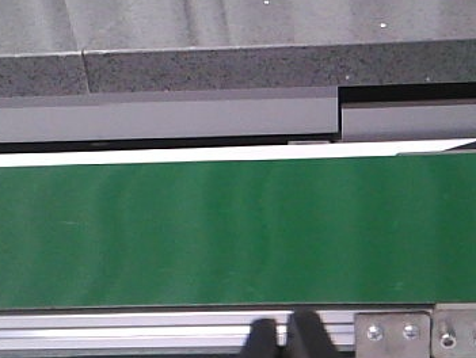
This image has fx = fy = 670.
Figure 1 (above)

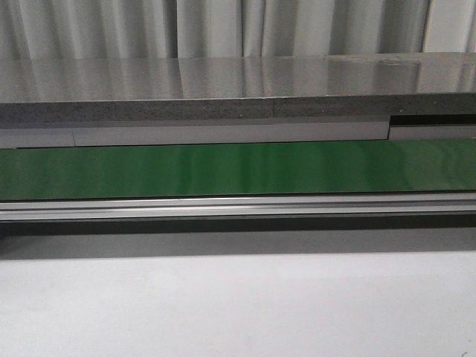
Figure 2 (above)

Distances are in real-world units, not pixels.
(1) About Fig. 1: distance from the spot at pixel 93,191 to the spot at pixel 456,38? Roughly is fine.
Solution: 0.33 meters
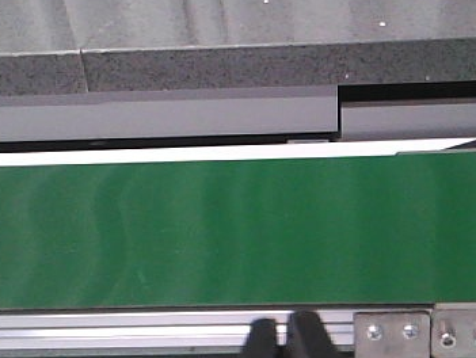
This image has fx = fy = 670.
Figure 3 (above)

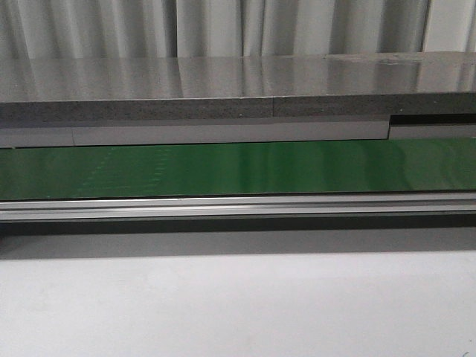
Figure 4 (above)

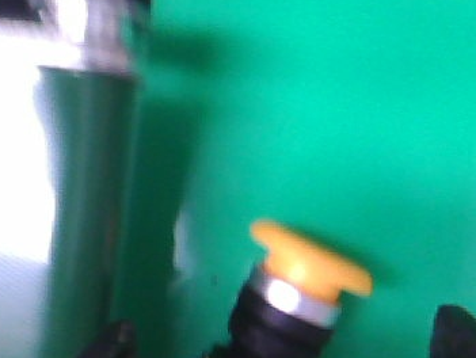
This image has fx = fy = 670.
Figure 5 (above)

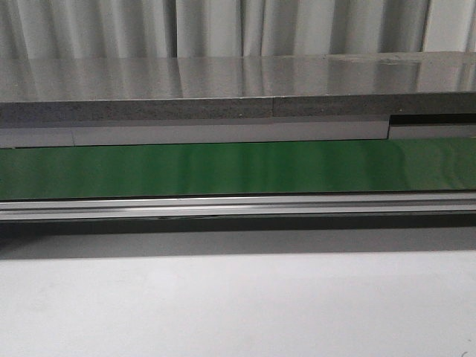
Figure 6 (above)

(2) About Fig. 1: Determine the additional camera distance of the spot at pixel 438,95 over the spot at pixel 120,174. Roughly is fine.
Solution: 0.17 meters
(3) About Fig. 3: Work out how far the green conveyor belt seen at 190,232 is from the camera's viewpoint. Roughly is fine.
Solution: 0.36 meters
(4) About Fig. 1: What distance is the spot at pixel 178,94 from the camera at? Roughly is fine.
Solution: 0.61 meters
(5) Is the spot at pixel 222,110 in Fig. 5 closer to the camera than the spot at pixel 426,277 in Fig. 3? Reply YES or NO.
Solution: YES
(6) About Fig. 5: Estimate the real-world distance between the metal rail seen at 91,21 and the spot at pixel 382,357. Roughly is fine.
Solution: 0.14 meters
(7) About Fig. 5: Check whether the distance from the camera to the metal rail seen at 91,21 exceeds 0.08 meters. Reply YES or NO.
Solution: YES
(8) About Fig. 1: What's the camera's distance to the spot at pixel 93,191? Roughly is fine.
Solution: 0.41 meters
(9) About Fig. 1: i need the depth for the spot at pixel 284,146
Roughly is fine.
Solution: 0.62 meters
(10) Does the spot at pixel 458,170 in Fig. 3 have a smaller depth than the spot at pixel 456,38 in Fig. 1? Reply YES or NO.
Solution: YES
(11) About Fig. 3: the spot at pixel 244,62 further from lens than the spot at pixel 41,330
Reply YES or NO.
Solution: YES
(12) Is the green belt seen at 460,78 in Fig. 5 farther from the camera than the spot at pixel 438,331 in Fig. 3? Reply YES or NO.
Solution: NO
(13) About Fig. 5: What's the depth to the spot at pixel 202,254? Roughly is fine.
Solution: 0.21 meters
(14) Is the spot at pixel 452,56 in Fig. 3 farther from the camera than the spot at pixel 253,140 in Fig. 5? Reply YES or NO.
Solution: YES
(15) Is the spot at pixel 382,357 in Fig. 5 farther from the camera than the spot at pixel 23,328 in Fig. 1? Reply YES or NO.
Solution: NO
